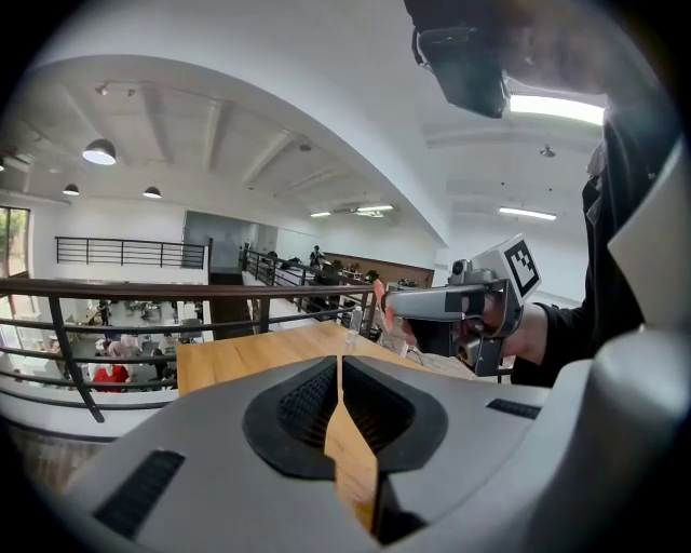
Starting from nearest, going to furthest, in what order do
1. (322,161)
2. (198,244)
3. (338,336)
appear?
(338,336) → (322,161) → (198,244)

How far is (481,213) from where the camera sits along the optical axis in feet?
10.53

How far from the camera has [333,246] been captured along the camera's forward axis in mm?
6241

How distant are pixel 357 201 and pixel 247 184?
141.73 inches

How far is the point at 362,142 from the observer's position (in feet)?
3.39

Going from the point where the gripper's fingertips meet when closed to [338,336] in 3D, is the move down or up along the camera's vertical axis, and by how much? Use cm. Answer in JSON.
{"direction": "down", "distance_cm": 27.4}

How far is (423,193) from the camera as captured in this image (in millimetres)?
2034

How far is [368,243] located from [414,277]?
187.2 cm

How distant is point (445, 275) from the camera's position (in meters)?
3.91

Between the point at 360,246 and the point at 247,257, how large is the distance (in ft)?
12.74

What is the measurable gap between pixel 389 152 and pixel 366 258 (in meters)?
4.27

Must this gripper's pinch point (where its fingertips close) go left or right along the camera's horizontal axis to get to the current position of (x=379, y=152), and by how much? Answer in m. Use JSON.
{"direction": "right", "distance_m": 0.305}

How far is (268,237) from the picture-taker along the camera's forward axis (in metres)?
5.68

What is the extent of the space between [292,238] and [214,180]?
3.22 metres

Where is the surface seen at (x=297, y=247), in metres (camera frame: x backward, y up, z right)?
(-5.946, 1.149, -1.723)

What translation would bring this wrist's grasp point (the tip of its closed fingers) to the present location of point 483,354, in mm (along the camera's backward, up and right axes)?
(-31, -32, 149)

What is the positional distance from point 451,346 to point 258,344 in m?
0.76

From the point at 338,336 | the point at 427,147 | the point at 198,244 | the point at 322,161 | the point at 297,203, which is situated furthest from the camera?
the point at 297,203

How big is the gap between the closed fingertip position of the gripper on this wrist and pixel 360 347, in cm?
77.2

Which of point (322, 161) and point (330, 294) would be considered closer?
point (330, 294)

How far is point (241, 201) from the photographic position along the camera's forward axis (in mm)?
4554

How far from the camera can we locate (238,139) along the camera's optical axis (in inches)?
100.85

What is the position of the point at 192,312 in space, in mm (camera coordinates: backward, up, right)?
(-3946, -1057, -4653)

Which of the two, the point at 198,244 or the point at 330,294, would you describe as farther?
the point at 198,244

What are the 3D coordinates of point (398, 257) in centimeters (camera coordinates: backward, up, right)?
(-477.6, 63.3, 167.4)

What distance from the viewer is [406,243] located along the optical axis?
4621 mm
